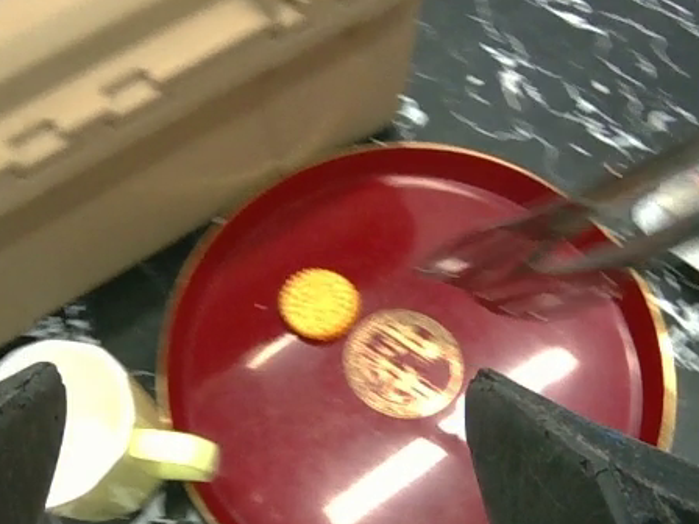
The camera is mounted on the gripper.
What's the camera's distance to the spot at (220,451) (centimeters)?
I'd say 40.7 centimeters.
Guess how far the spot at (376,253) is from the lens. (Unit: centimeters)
The spot at (376,253) sits about 46.7 centimeters away.
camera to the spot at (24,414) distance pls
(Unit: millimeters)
Somewhere near 118 millimeters.
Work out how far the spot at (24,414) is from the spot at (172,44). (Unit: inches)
I'd say 9.2 inches.
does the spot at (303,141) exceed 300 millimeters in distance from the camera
yes
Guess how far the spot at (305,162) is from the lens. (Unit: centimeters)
Roughly 48.2 centimeters from the viewpoint.
